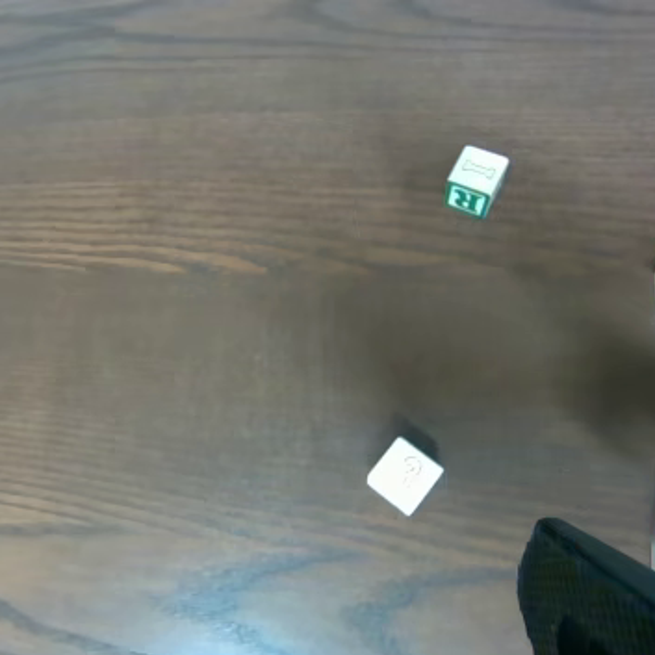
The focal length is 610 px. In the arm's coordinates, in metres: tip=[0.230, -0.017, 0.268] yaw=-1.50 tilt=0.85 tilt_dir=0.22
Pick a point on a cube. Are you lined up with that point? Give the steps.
Cube: pixel (479, 173)
Spot straight below the gripper: (317, 570)
Offset right in the picture ≈ 0.114 m
Offset up in the picture ≈ 0.238 m
Picture right, in the arm's axes = (cos(yaw), sin(yaw)) = (cos(-1.50), sin(-1.50)) = (0.071, -0.997)
Picture up, in the arm's axes = (-sin(yaw), cos(yaw)) = (0.997, 0.071)
Move = offset right × picture right + offset up × picture up = 0.114 × (0.071, -0.997) + 0.238 × (0.997, 0.071) = (0.245, -0.097) m
Goal = tip + move = (0.230, -0.017) + (0.245, -0.097) = (0.475, -0.114) m
Distance to move = √(0.245² + (-0.097)²) = 0.264 m
Lined up (within 0.02 m)? 0.264 ≥ 0.02, so no
